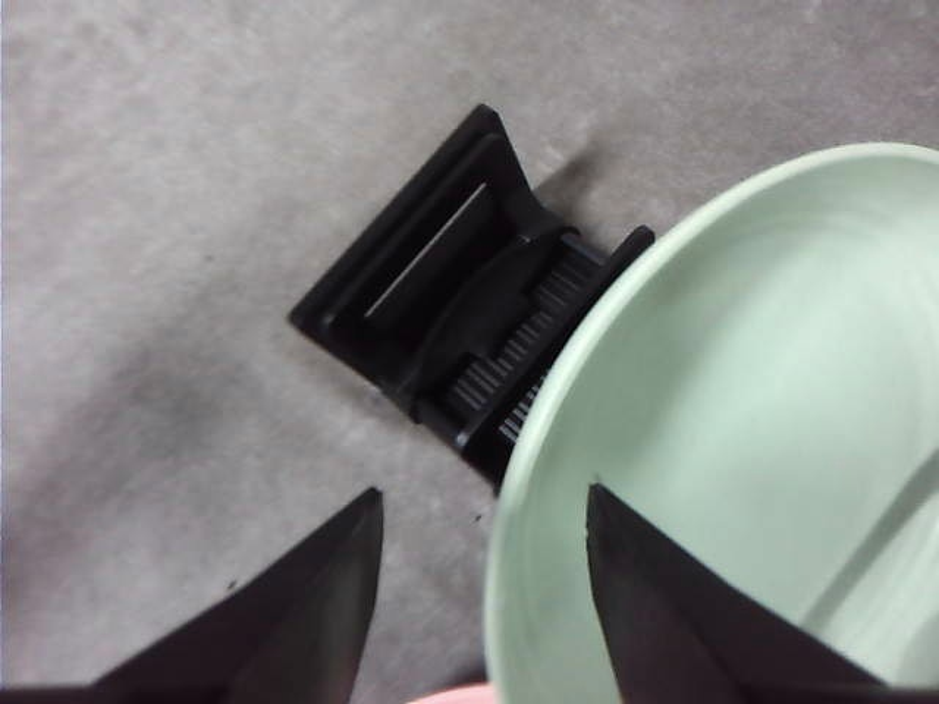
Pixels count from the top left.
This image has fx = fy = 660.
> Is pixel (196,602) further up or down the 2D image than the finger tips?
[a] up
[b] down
[b] down
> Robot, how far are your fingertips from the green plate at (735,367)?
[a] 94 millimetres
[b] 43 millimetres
[a] 94 millimetres
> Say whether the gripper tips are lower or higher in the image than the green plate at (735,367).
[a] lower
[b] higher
[a] lower
